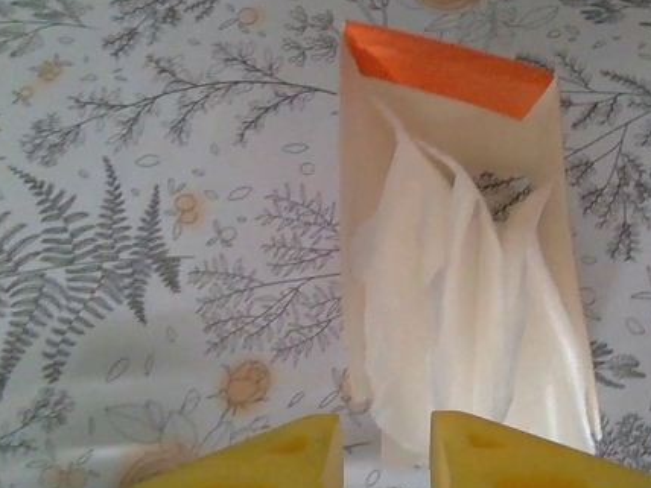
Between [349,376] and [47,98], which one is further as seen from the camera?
[47,98]

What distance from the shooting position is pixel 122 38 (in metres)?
0.287

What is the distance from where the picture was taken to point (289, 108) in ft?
0.900

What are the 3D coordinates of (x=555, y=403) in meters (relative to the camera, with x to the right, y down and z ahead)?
(0.058, 0.040, 0.146)

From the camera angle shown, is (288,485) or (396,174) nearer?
(288,485)

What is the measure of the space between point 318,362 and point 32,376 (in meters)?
0.123

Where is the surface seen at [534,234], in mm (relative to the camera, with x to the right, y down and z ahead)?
(48, -2, 133)

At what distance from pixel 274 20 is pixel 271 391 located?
170 mm

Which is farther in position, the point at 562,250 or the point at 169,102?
the point at 169,102

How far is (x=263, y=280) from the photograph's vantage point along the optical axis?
264 mm

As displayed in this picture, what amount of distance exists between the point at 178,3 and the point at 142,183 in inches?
3.52

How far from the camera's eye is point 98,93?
0.930 feet

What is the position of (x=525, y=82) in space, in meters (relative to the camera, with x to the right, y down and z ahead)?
(0.046, -0.037, 0.132)

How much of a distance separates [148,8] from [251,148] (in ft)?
0.289

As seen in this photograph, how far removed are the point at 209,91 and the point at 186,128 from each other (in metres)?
0.020

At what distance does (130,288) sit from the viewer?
26.9 centimetres

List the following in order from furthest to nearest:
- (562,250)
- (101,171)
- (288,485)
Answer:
(101,171)
(562,250)
(288,485)

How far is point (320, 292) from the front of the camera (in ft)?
0.857

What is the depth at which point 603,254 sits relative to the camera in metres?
0.252

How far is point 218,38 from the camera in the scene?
0.282 meters

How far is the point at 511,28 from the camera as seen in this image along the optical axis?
27.0 cm

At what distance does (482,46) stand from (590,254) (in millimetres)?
108

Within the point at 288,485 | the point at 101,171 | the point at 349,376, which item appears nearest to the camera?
the point at 288,485
